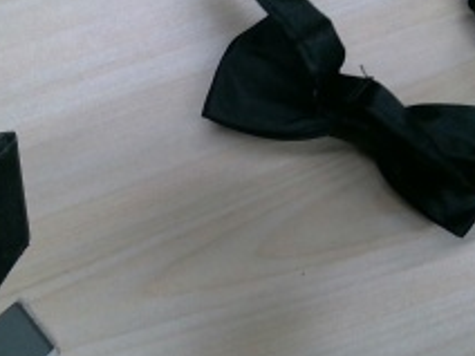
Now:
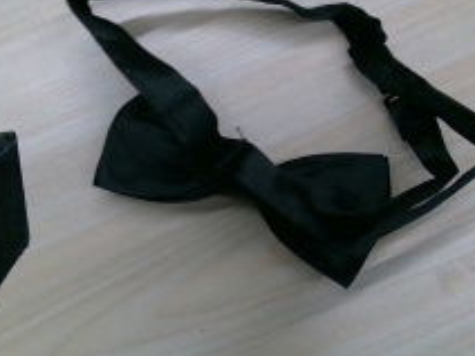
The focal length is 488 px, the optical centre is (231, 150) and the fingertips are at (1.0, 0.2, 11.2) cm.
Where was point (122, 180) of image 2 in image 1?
[232, 113]
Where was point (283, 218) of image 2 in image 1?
[415, 157]
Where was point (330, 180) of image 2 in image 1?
[446, 129]
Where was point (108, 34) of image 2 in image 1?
out of view
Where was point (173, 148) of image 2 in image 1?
[286, 84]
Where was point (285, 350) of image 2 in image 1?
[386, 299]
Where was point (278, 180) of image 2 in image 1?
[408, 120]
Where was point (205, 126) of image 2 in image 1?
[334, 58]
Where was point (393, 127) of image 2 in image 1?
out of view
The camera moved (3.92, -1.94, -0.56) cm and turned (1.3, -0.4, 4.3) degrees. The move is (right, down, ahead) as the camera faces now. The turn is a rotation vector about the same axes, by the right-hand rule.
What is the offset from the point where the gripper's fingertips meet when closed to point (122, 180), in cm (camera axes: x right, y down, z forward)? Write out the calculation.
Match in image 1: (232, 113)
Lens distortion: small
Corrected for the turn = (232, 113) rotated by (-1.3, 0.4, -4.3) degrees = (233, 124)
Shift in x = 233 - 122 = 111 px
Pixels from centre = 233 - 231 = 2 px
Depth = (focal length · move right - pixels from centre · move ahead) / shift = (488 · 3.92 - 2 · (-0.56)) / 111 = (1912.96 - (-1.12)) / 111 = 1914.08 / 111 = 17.2 cm
Right of the camera = (x - centre x) · depth / focal length = (122 - 231) · 17.2 / 488 = -3.8 cm
Down from the camera = (y - centre y) · depth / focal length = (180 - 150) · 17.2 / 488 = 1.1 cm
Offset = (right, down, depth) - fingertips = (-3.8, 1.1, 17.2) - (1.0, 0.2, 11.2) = (-4.8, 0.9, 6.0) cm
Between the fingers? no
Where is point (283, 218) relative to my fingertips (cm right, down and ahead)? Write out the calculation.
Match in image 1: (415, 157)
Lens distortion: small
Corrected for the turn = (415, 157) rotated by (-1.3, 0.4, -4.3) degrees = (419, 154)
Shift in x = 419 - 283 = 136 px
Pixels from centre = 419 - 231 = 188 px
Depth = (focal length · move right - pixels from centre · move ahead) / shift = (488 · 3.92 - 188 · (-0.56)) / 136 = (1912.96 - (-105.28)) / 136 = 2018.24 / 136 = 14.8 cm
Right of the camera = (x - centre x) · depth / focal length = (283 - 231) · 14.8 / 488 = 1.6 cm
Down from the camera = (y - centre y) · depth / focal length = (218 - 150) · 14.8 / 488 = 2.1 cm
Offset = (right, down, depth) - fingertips = (1.6, 2.1, 14.8) - (1.0, 0.2, 11.2) = (0.6, 1.9, 3.6) cm
Between the fingers? no
